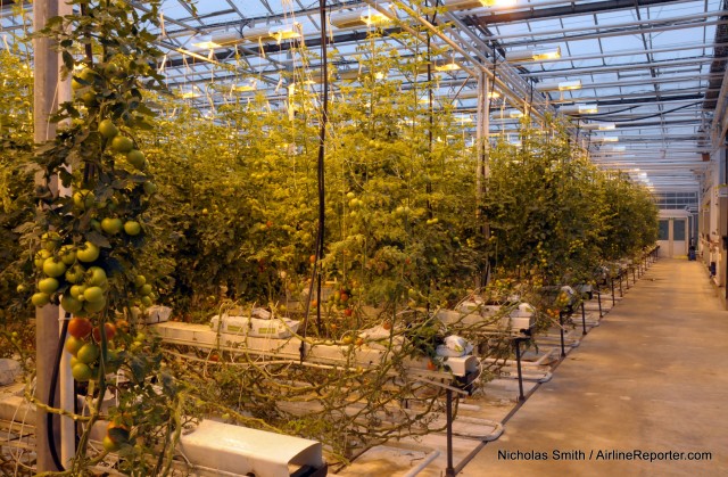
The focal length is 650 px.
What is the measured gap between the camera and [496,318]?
3193mm

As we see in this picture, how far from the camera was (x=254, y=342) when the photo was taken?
3256 mm

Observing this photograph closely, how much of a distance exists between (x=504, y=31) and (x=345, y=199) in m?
5.89

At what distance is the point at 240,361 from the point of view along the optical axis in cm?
344

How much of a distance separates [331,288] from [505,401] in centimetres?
168

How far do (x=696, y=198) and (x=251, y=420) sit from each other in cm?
2973

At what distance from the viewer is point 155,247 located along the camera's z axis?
2701 mm

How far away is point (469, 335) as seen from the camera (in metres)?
4.03

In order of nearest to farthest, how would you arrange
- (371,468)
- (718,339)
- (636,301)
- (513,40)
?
(371,468)
(718,339)
(513,40)
(636,301)

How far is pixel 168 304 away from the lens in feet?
14.1

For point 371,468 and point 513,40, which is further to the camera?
point 513,40

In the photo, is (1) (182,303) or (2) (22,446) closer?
(2) (22,446)

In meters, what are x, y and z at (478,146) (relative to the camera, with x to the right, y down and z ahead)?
(1.10, -0.89, 6.23)

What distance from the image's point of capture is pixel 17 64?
3092mm

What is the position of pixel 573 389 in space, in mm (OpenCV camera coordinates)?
(1651, 1190, 5102)

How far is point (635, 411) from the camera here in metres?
4.53

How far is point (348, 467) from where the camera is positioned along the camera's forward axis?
3.35 m

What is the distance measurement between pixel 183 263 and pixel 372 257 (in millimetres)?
1468

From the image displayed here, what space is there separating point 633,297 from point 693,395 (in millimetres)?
6715

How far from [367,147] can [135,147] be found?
1.96 m

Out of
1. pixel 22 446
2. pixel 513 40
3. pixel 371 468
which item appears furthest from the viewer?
pixel 513 40

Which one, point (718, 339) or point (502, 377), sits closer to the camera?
point (502, 377)

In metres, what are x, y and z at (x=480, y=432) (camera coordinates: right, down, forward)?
(0.72, 1.19, 3.99)
